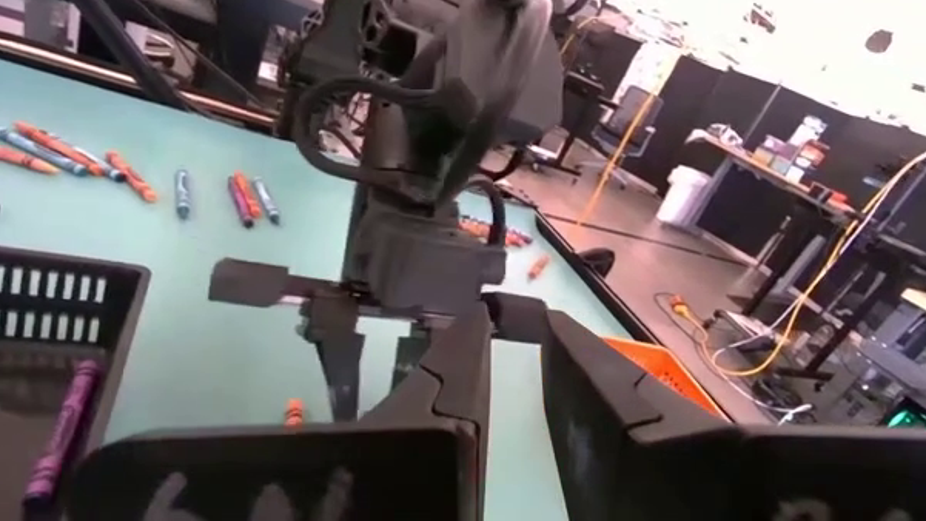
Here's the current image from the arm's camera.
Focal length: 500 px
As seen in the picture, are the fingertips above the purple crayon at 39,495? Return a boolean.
true
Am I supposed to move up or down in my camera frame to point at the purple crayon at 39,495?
down
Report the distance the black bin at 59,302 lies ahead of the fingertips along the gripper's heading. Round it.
5 inches
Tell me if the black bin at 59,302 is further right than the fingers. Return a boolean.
false
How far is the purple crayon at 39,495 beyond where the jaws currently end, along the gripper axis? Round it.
2 inches
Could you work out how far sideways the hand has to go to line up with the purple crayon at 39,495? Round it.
7 inches left
